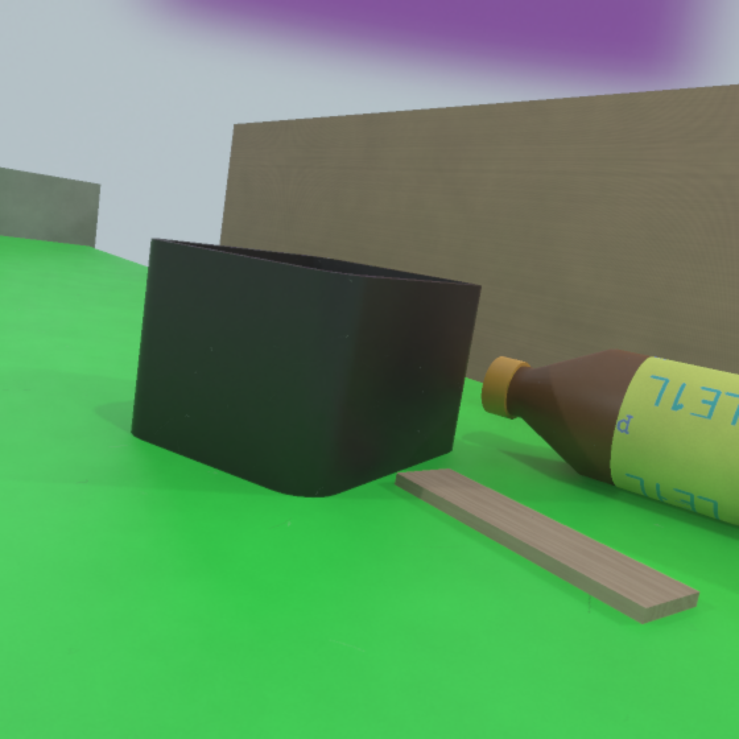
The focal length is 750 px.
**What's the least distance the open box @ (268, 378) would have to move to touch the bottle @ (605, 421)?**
Roughly 1.3 centimeters

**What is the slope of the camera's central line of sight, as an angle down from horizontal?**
Roughly 10°

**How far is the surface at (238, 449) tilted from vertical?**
Roughly 0°

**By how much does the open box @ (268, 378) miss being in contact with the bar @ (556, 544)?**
Roughly 0.8 centimeters

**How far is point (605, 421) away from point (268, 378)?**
Roughly 14.9 centimeters

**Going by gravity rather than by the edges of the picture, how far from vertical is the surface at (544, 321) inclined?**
Roughly 0°

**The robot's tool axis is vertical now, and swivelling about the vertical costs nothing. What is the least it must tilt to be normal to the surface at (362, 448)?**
Roughly 90°

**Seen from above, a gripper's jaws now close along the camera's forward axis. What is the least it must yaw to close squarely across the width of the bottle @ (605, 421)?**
Roughly 37°

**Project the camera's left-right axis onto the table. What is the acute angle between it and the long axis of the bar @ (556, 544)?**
Roughly 53°

